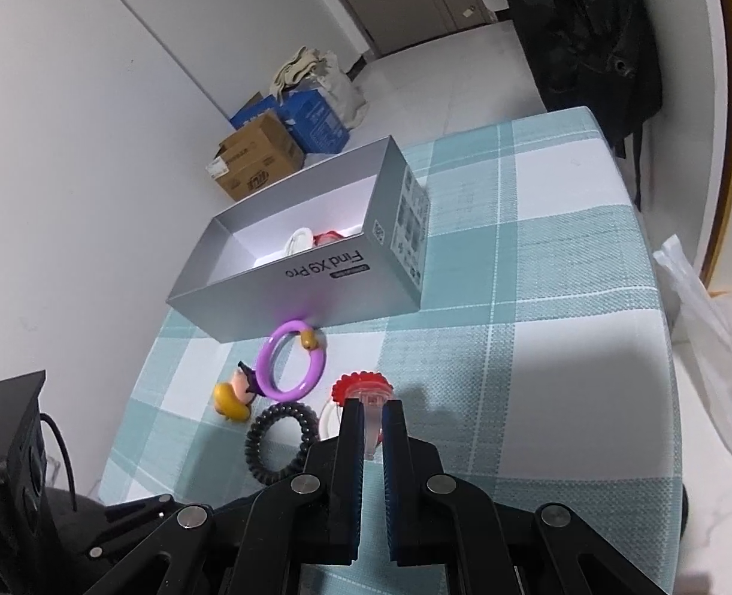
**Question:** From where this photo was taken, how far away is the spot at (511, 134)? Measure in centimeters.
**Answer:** 26.3

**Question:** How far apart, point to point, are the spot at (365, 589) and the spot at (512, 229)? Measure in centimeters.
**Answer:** 20.5

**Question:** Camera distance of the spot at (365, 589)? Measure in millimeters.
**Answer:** 123

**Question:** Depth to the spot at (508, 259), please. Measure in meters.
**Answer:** 0.193

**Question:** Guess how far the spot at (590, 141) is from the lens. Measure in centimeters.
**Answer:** 21.0

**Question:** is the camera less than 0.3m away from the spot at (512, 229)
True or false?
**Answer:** true

